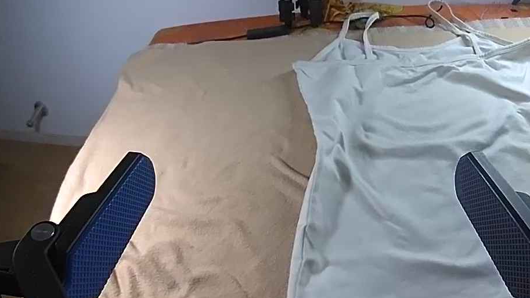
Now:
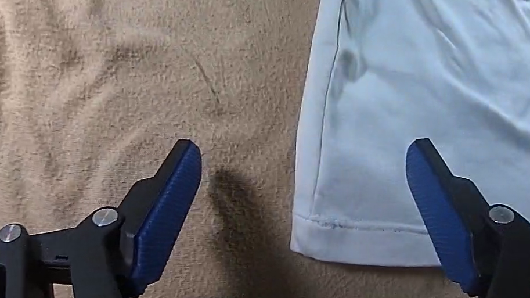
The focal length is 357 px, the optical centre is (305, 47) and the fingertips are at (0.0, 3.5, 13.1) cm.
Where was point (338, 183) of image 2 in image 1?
out of view
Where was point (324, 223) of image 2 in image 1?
out of view
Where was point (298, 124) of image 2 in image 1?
out of view
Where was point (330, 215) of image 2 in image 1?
out of view
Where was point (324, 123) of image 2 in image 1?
out of view
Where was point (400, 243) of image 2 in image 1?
out of view
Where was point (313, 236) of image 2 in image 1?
out of view
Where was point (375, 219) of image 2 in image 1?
out of view
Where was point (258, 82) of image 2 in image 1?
[265, 283]
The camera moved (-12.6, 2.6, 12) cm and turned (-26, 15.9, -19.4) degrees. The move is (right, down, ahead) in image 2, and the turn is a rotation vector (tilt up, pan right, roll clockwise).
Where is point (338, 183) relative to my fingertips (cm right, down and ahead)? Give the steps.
Same point in image 1: out of view, so can't triangulate
Depth ≈ 13.1 cm
Right of the camera ≈ 1.3 cm
Down from the camera ≈ 5.3 cm
From the fingertips = (right, down, depth) - fingertips = (1.3, 5.3, 13.1) - (0.0, 3.5, 13.1) = (1.3, 1.8, 0.0) cm
Between the fingers? maybe
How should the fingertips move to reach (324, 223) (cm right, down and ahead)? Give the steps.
Same point in image 1: out of view, so can't triangulate
Depth ≈ 12.1 cm
Right of the camera ≈ 0.7 cm
Down from the camera ≈ 6.6 cm
From the fingertips = (right, down, depth) - fingertips = (0.7, 6.6, 12.1) - (0.0, 3.5, 13.1) = (0.7, 3.1, -1.0) cm
Between the fingers? no
